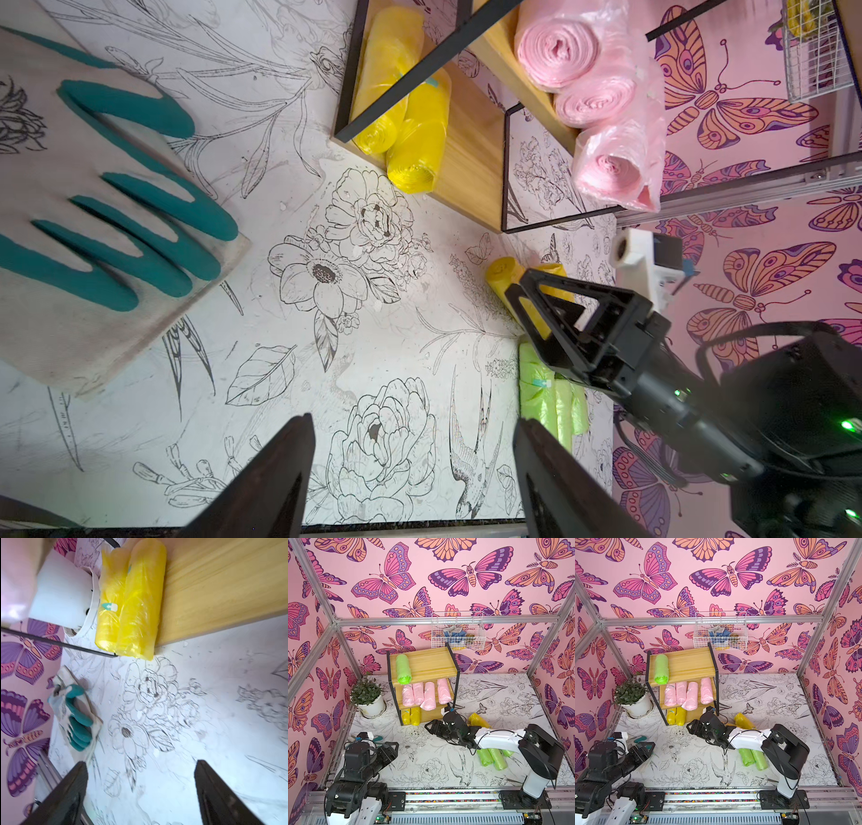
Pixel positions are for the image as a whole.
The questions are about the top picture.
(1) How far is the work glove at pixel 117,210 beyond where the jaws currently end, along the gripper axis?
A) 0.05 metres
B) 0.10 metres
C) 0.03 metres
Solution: B)
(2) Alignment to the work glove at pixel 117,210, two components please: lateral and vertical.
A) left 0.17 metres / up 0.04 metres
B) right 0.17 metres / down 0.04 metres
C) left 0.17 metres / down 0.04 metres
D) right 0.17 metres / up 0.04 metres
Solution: A)
